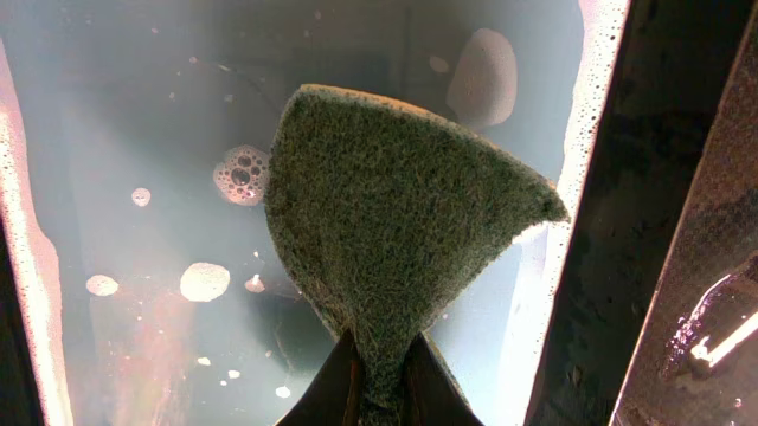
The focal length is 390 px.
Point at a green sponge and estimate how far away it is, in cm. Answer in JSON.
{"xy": [400, 201], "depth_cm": 8.1}
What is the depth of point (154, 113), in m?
0.107
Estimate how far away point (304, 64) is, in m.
0.108
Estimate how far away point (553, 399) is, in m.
0.143
